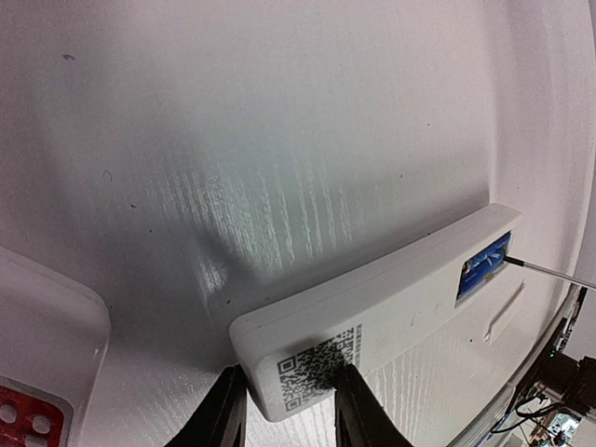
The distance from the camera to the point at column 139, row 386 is 8.1 centimetres.
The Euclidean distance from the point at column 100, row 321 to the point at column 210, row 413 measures 3.4 centimetres.
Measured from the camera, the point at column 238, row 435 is 8.2 centimetres away.
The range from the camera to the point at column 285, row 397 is 8.1 centimetres.
